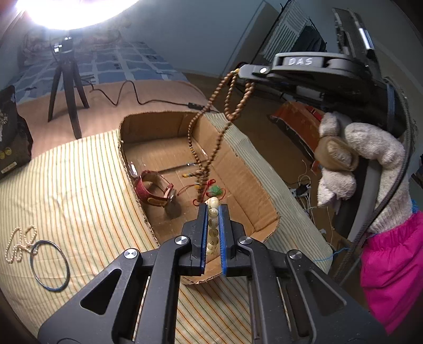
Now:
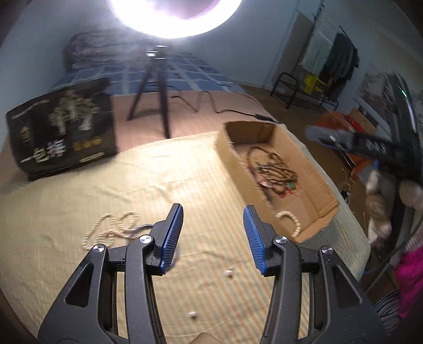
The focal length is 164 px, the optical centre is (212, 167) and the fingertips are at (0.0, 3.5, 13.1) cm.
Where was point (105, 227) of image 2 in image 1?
[16, 241]
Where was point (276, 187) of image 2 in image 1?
[194, 193]
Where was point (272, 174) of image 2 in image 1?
[190, 177]
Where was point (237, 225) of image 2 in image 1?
[129, 244]
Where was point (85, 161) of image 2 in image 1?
[4, 172]
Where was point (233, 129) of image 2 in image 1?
[138, 123]
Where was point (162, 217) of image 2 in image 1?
[55, 232]
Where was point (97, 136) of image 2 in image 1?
[9, 147]
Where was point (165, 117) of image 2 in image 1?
[74, 116]
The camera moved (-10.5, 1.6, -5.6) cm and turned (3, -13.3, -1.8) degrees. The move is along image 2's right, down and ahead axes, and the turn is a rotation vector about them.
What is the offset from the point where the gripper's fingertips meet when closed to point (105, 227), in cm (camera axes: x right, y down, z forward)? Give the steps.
Same point in image 1: (16, 241)
Lens distortion: too large to triangulate
Estimated depth ≈ 18.6 cm
Right of the camera ≈ -15.2 cm
Down from the camera ≈ 8.6 cm
From the fingertips = (right, down, depth) - fingertips = (-15.2, 8.6, 18.6) - (0.0, 3.5, 13.1) = (-15.2, 5.1, 5.5) cm
Between the fingers? no
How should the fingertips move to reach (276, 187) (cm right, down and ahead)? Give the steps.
Same point in image 1: (194, 193)
Lens distortion: too large to triangulate
Estimated depth ≈ 31.7 cm
Right of the camera ≈ 13.4 cm
Down from the camera ≈ 4.1 cm
From the fingertips = (right, down, depth) - fingertips = (13.4, 4.1, 31.7) - (0.0, 3.5, 13.1) = (13.4, 0.6, 18.6) cm
Between the fingers? no
